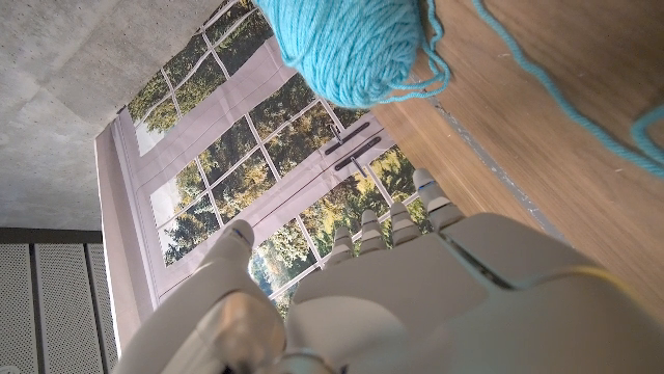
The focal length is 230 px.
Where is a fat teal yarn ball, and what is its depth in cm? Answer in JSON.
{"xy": [351, 41], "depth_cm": 16.7}
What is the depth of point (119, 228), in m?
0.743
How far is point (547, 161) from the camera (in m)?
0.161
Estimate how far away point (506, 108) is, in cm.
16.6
